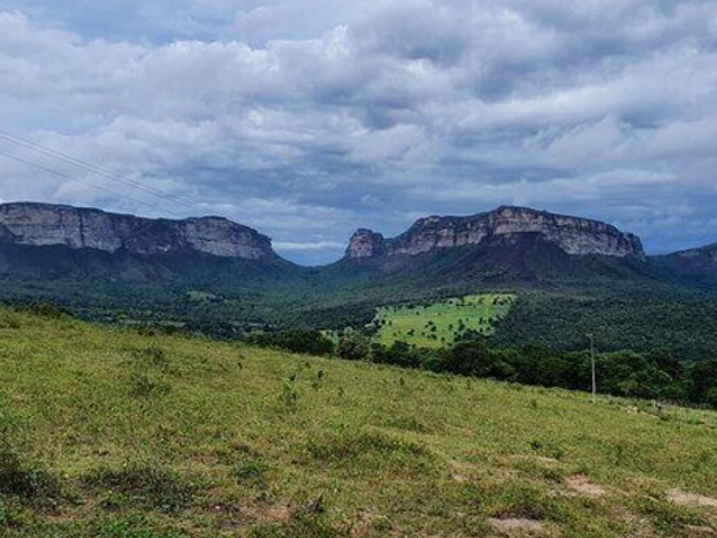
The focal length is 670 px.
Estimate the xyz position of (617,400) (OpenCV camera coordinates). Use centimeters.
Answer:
(2331, 1185, 5871)

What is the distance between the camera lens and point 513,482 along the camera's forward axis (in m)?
17.5

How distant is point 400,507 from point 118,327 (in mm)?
44636

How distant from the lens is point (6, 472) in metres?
13.1

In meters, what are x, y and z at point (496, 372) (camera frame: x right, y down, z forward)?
(16.21, 12.20, 77.00)

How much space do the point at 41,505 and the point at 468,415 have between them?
2229 cm

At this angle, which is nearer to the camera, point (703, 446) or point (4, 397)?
point (4, 397)

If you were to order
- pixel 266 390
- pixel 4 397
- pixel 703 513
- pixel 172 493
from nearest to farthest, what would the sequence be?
pixel 172 493 → pixel 703 513 → pixel 4 397 → pixel 266 390

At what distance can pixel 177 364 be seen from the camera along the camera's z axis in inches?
1314

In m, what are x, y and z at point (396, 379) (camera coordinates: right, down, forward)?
(2.54, 7.29, 43.46)

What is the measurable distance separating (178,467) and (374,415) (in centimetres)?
1247

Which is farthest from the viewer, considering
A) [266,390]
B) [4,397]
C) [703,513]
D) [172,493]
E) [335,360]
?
[335,360]

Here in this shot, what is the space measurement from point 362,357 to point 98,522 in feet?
204

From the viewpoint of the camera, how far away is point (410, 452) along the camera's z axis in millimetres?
19562

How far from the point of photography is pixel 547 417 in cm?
3378

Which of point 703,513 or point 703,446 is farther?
point 703,446

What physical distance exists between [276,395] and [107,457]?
1257cm

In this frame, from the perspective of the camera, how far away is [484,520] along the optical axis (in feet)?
46.4

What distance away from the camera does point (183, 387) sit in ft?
88.9

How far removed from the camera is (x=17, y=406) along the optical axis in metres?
19.7

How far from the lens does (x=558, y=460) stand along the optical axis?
22.4 metres

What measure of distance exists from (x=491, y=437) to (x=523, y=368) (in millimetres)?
52938
